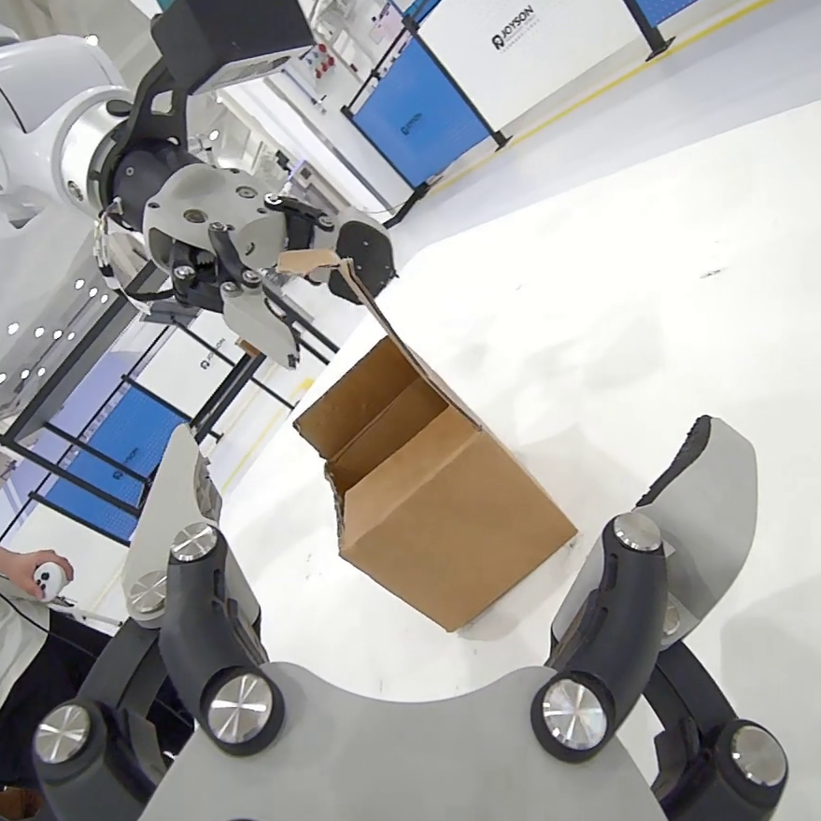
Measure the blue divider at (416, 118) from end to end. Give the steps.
Real size ≈ 81.8 cm
Edge pixels: (383, 76), (450, 162)
Size in pixels = sqrt((450 - 383)^2 + (162 - 76)^2) = 109 px
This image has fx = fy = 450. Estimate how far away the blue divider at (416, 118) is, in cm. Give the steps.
Distance = focal length * real size / size in pixels = 450 * 81.8 / 109 = 337.7 cm
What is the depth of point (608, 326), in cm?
28.2
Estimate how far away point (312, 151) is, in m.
3.731
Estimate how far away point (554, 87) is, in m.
2.832
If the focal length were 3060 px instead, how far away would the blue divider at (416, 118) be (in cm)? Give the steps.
Distance = focal length * real size / size in pixels = 3060 * 81.8 / 109 = 2296.4 cm
